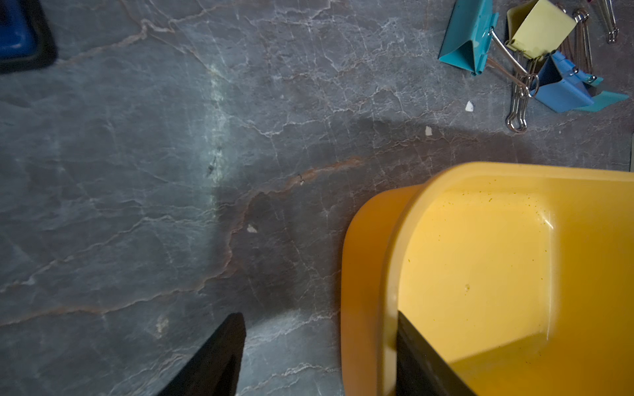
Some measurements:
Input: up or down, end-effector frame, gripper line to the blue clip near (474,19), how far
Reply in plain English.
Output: 12.1cm up in the tool frame.
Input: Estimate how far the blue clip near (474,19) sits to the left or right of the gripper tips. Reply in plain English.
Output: 11.2cm to the right, more or less.
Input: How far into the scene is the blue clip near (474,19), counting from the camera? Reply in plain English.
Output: About 15.6cm.
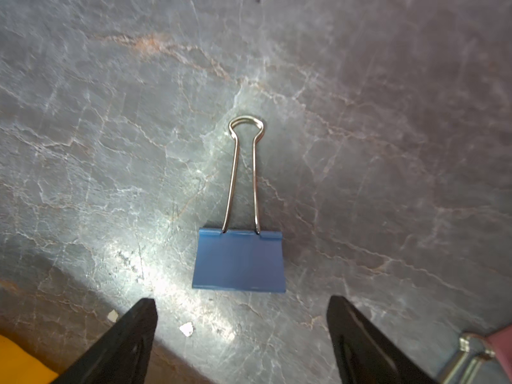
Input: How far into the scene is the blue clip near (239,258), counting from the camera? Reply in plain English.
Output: About 12.6cm.
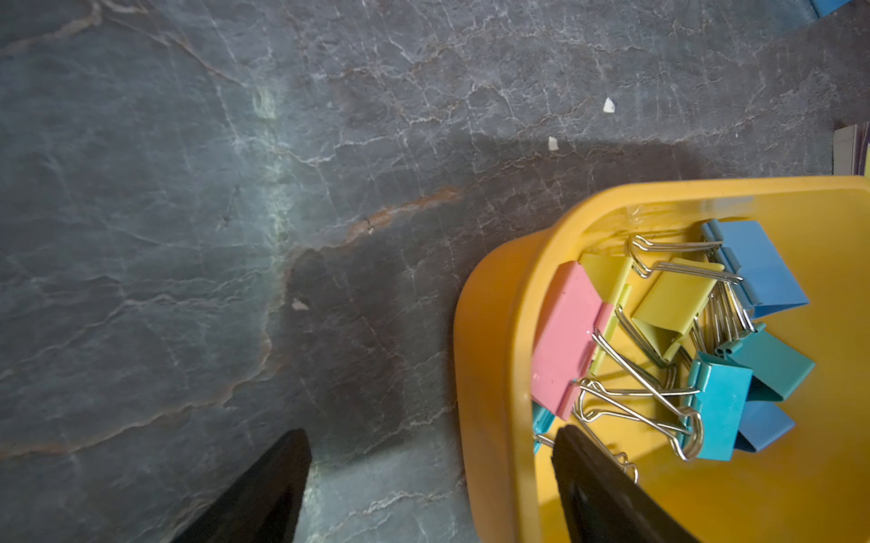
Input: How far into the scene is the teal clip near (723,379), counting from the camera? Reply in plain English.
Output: About 16.6cm.
